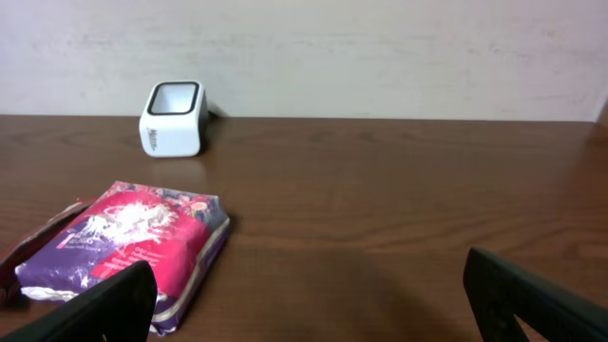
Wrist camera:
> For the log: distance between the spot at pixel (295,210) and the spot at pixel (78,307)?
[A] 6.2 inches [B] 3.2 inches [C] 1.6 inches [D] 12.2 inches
D
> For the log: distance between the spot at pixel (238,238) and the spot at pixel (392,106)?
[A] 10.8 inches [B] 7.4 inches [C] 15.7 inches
C
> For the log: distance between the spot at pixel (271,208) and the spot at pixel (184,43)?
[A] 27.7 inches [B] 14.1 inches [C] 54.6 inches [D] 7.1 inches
B
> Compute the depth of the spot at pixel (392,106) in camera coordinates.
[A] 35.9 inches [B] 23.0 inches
B
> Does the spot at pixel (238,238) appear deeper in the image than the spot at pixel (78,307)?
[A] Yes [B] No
A
